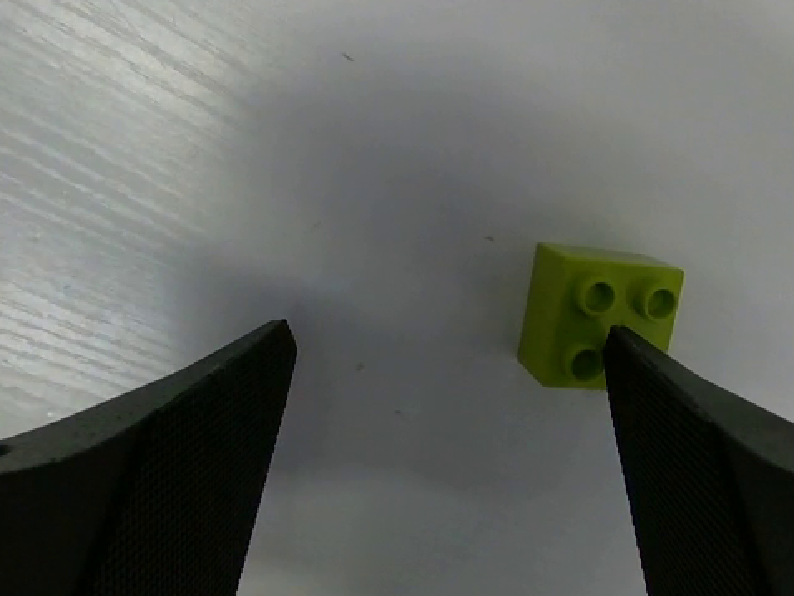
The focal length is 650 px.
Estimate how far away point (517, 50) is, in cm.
15.0
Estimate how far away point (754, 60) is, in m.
0.17
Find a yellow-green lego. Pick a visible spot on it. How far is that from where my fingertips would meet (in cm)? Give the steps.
Where the fingertips would meet: pixel (445, 335), depth: about 14.9 cm
Yellow-green lego: pixel (585, 291), depth: about 14.7 cm
Forward = object depth - fingertip depth = 14.7 - 14.9 = -0.2 cm
Right of the fingertips: about 3.2 cm
Down from the fingertips: about -1.0 cm
Total distance = sqrt(forward^2 + right^2 + down^2) = sqrt((-0.2)^2 + 3.2^2 + (-1.0)^2) = 3.4 cm
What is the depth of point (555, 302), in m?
0.15
